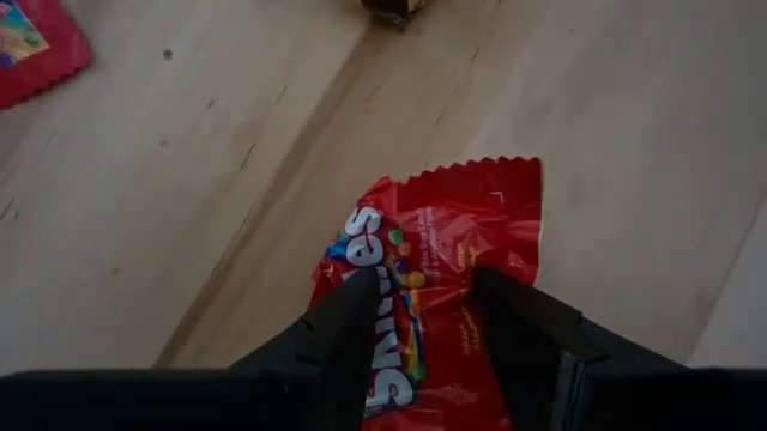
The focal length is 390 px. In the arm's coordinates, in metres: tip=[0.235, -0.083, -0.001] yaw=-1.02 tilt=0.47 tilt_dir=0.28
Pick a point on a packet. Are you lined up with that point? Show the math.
Packet: at (438, 281)
Where the gripper would land: (422, 286)
Gap right in the image ~ 0.001 m
Gap up in the image ~ 0.002 m
Image right, in the arm's axes = (cos(yaw), sin(yaw)) = (cos(-1.02), sin(-1.02)) = (0.523, -0.852)
Image up, in the arm's axes = (-sin(yaw), cos(yaw)) = (0.852, 0.523)
Move = gap right * image right + gap up * image up = 0.001 * (0.523, -0.852) + 0.002 * (0.852, 0.523) = (0.002, 0.000) m
Target = tip + move = (0.235, -0.083) + (0.002, 0.000) = (0.237, -0.083) m
Distance to move = sqrt(0.002**2 + 0.000**2) = 0.002 m
Lined up (within 0.02 m)? 0.002 < 0.02, so yes
